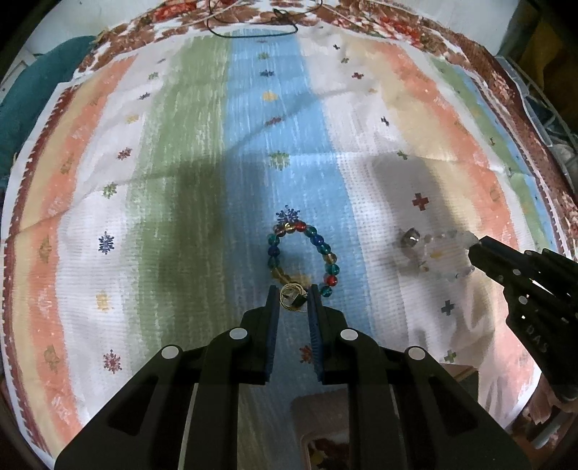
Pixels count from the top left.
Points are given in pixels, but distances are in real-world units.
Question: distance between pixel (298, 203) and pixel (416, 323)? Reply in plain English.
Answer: The Euclidean distance from pixel (298, 203) to pixel (416, 323) measures 156 millimetres.

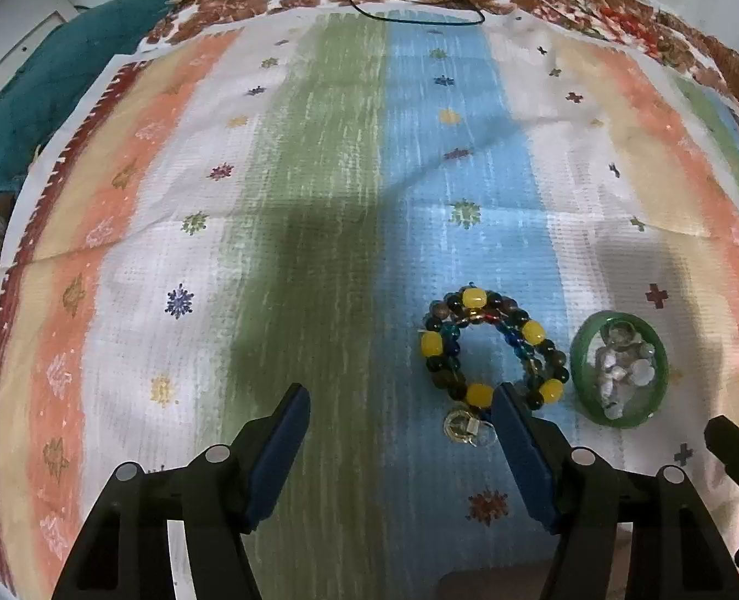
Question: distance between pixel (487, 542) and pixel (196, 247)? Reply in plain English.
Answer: The Euclidean distance from pixel (487, 542) to pixel (196, 247) measures 253 millimetres.

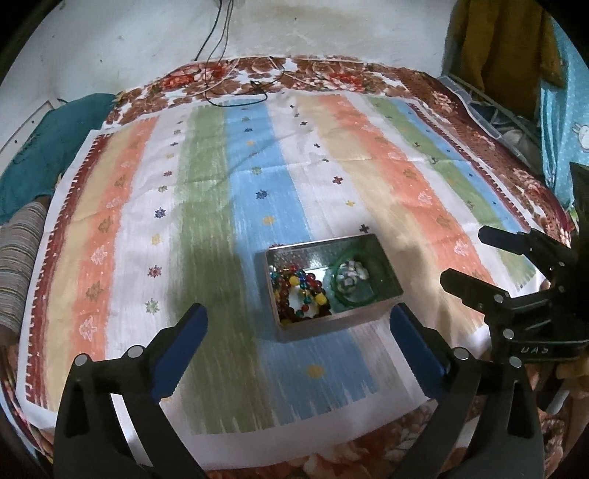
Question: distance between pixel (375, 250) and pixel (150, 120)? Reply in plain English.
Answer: The Euclidean distance from pixel (375, 250) to pixel (150, 120) measures 734 millimetres.

